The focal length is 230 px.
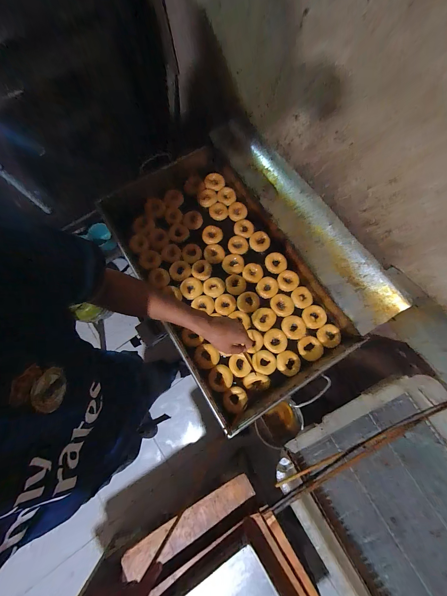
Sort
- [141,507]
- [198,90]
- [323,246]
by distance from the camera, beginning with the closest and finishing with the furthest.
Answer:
[323,246], [198,90], [141,507]

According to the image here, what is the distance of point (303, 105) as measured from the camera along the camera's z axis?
540 mm

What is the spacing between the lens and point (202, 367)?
2.400 ft

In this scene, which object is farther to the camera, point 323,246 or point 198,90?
point 198,90

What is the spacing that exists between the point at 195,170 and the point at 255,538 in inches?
44.02

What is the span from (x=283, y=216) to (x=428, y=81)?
425 millimetres

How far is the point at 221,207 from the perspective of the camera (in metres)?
0.86

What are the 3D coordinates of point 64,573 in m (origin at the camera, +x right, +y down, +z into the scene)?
(-0.783, 1.359, 1.146)

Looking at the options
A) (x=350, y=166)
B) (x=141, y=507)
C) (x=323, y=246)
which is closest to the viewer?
(x=350, y=166)

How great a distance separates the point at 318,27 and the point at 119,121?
30.34 inches

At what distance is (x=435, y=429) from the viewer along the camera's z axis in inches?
25.53

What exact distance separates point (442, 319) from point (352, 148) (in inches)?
18.48

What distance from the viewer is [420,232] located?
19.48 inches

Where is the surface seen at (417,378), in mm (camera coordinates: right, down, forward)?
(495, 204, 588)

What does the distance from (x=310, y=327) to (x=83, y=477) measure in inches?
26.76

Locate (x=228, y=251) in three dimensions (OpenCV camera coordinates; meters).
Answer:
(0.018, -0.164, 0.821)

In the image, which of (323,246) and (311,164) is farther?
(323,246)

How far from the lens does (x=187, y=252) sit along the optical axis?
0.82 meters

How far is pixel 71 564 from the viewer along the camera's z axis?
1.17 m

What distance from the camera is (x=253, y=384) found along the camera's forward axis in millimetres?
714

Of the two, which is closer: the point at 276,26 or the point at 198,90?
the point at 276,26

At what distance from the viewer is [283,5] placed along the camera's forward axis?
519 millimetres

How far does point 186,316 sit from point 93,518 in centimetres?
157.7
